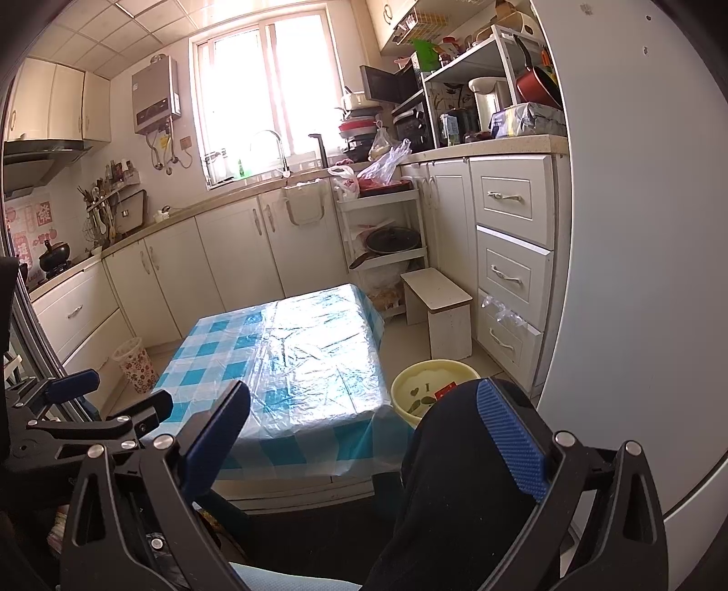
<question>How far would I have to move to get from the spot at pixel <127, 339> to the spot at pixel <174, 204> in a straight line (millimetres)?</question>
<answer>992 mm</answer>
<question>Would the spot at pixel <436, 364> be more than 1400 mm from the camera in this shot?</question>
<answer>no</answer>
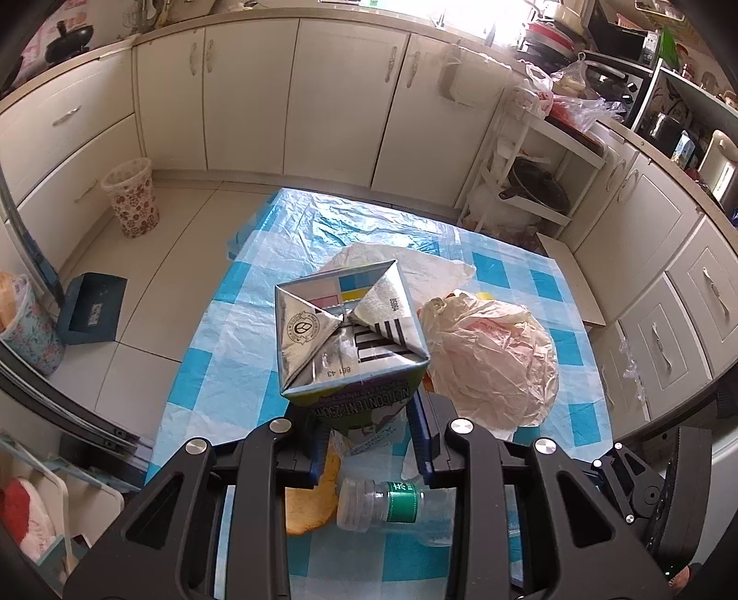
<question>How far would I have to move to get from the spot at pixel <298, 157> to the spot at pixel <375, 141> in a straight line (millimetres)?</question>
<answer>306 mm</answer>
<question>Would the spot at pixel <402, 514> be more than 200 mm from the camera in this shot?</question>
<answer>no</answer>
